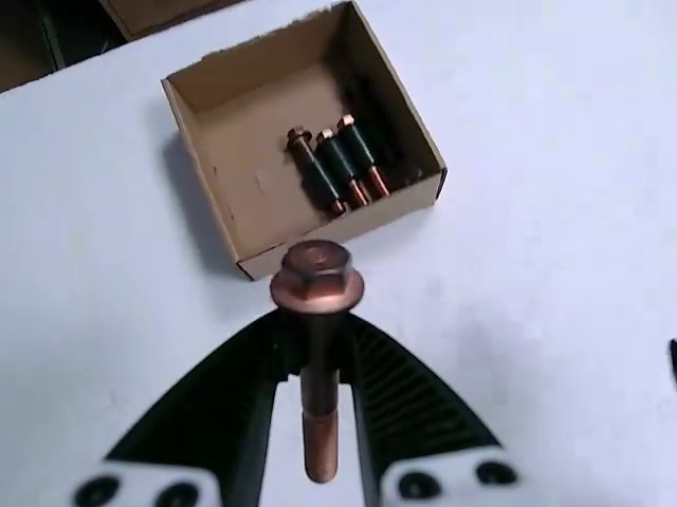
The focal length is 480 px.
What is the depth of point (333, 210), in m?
0.358
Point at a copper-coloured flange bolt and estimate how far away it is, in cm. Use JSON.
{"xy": [317, 359], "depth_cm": 12.9}
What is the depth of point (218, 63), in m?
0.356
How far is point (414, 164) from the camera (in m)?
0.357
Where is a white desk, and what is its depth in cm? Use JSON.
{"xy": [550, 317], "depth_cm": 33.1}
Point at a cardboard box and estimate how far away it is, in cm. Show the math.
Pixel: (238, 158)
Edges: (263, 35), (350, 239)
Apparent span = √((350 - 263)² + (239 - 35)²) = 222 px
Actual span ≈ 16.5 cm
Depth = focal length · actual span / apparent span = 480 · 16.5 / 222 = 35.7 cm
